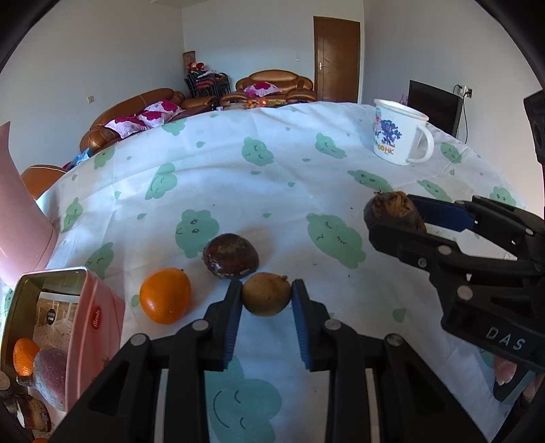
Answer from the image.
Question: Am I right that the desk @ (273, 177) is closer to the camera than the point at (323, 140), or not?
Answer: Yes.

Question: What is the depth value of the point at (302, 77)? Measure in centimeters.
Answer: 288.1

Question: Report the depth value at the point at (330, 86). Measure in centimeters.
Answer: 317.7

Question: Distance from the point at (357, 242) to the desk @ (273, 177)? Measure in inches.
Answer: 5.0

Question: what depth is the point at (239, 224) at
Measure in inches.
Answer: 7.7

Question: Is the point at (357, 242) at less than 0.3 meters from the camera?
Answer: Yes.

